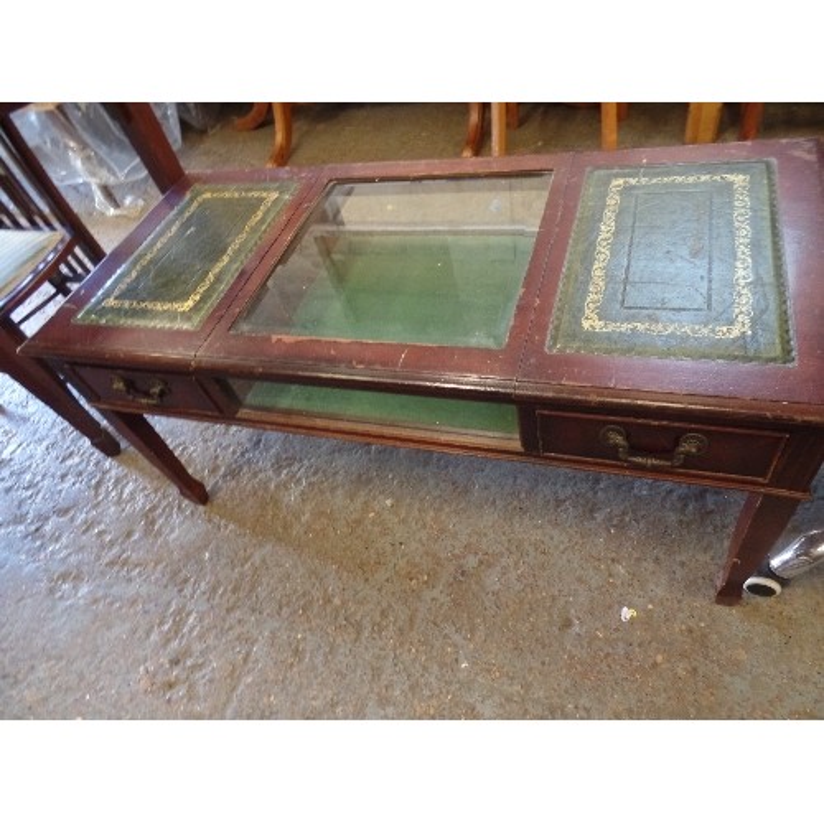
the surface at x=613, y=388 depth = 90 centimeters
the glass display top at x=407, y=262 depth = 128 centimeters
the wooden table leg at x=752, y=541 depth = 104 centimeters
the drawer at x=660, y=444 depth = 94 centimeters
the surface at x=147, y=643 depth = 132 centimeters
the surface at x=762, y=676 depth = 112 centimeters
